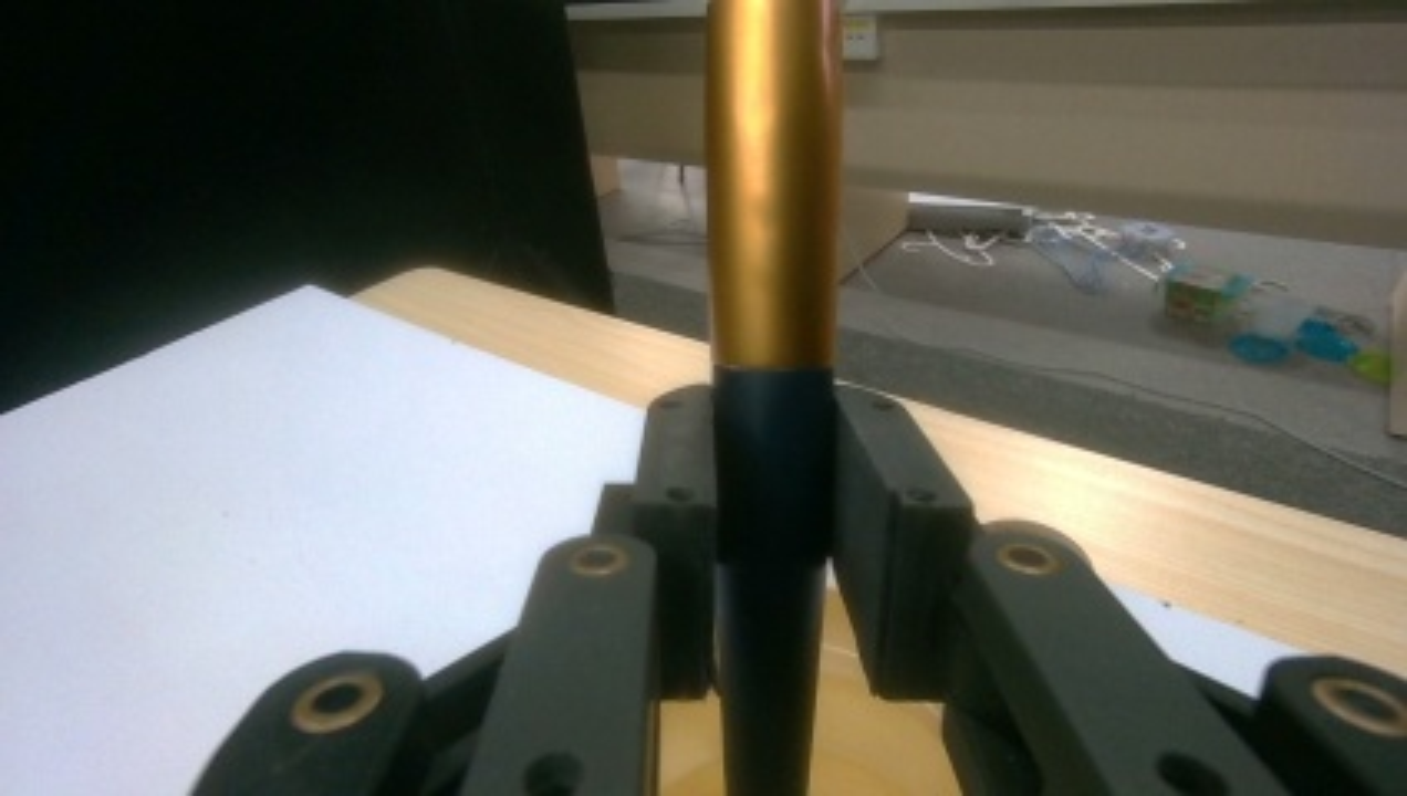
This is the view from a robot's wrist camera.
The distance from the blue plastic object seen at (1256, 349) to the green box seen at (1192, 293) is 18.7 centimeters.
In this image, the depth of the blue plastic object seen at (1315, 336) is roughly 161.8 centimeters.
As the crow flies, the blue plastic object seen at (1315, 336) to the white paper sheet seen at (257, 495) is 205.9 centimeters.
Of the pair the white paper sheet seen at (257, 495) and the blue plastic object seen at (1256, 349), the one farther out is the blue plastic object.
